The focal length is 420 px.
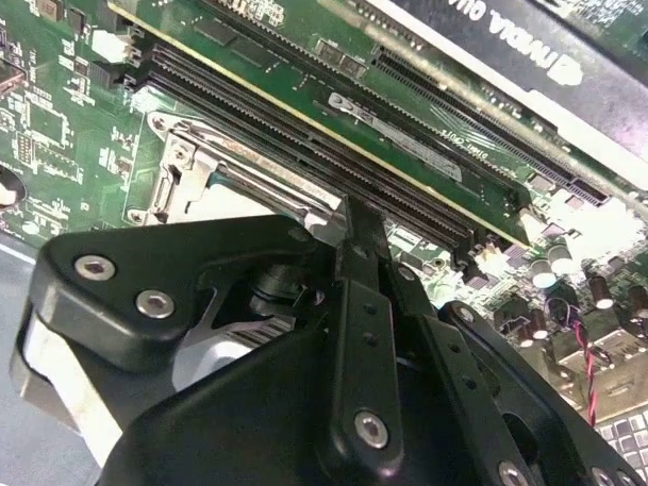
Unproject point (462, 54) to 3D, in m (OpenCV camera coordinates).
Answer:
(0.021, -0.028, 0.062)

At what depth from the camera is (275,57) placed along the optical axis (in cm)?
12.8

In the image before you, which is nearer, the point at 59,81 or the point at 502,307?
the point at 59,81

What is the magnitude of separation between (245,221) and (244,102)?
0.184 feet

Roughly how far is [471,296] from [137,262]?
151 mm

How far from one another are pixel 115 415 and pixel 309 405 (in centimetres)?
3.1

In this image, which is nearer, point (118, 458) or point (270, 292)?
point (118, 458)

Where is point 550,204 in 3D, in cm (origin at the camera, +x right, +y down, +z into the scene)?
(8.3, -1.4, 15.3)

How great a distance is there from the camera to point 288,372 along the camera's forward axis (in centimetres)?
7.7

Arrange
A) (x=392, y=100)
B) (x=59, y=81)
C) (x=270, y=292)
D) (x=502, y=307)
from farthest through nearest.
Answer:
(x=502, y=307), (x=59, y=81), (x=392, y=100), (x=270, y=292)

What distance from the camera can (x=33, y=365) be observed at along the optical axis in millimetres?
79

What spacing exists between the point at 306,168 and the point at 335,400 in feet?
0.352

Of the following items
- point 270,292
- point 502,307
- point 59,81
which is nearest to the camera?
point 270,292

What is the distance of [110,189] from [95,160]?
0.61 inches

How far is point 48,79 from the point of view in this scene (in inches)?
6.38

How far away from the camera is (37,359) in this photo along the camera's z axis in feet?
0.255

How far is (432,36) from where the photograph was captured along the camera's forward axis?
0.061m

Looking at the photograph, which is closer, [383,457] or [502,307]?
[383,457]

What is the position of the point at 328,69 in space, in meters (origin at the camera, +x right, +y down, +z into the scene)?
(0.001, -0.056, 0.136)

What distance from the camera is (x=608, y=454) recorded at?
0.086 meters

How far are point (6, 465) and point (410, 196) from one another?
19.8 cm

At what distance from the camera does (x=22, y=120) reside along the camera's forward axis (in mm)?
178

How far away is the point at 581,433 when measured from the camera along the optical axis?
3.50 inches
